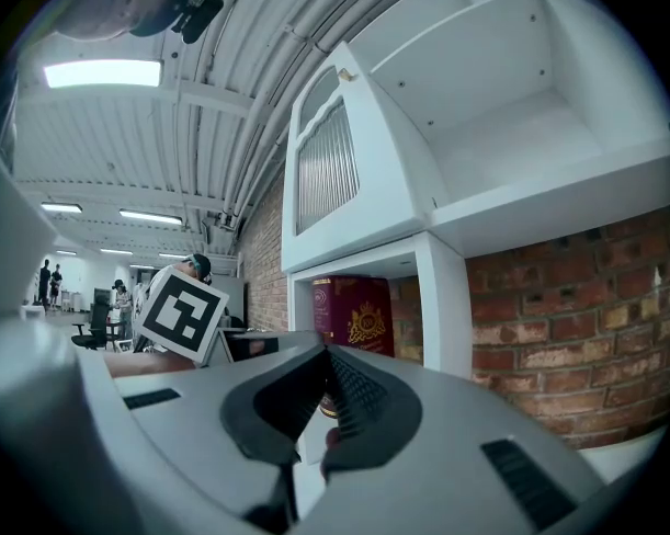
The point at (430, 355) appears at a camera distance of 13 cm.
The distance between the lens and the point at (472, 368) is 29 cm.
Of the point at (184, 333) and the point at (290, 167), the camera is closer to the point at (184, 333).
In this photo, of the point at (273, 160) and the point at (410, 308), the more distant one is the point at (273, 160).
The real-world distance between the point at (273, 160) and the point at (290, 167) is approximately 150 cm.
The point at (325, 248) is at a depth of 23 cm.
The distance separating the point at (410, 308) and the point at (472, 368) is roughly 22 cm.
